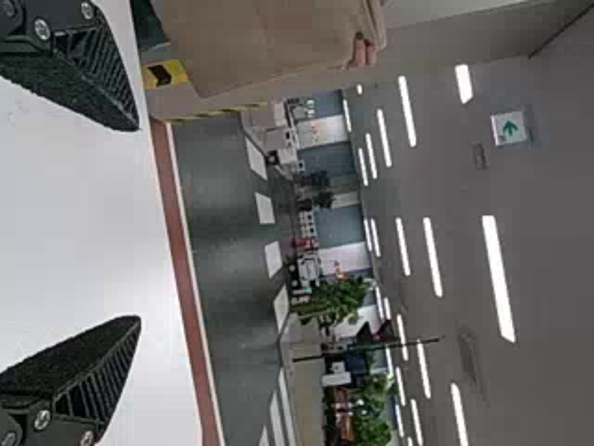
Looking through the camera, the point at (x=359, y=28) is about 0.7 meters away.
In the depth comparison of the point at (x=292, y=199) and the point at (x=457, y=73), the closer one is the point at (x=457, y=73).
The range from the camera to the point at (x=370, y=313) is 9.0 meters.
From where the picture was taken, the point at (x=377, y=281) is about 8.8 meters away.
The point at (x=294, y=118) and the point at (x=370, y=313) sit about 4.6 meters from each other.
